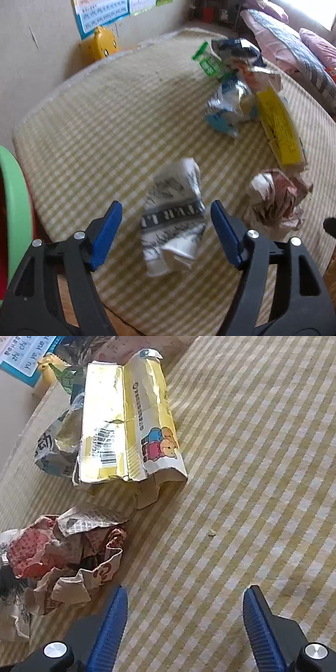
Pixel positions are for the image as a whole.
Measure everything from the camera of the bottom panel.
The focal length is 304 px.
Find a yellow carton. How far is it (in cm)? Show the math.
Pixel: (129, 429)
Endpoints: (81, 442), (173, 421)
Size in pixels = √((173 - 81)² + (442 - 421)²) = 94 px
Physical size ≈ 5.9 cm
Distance from the camera = focal length · physical size / size in pixels = 304 · 5.9 / 94 = 19.1 cm
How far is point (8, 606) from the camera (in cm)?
21.2
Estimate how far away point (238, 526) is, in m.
0.150
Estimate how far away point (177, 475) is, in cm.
17.3
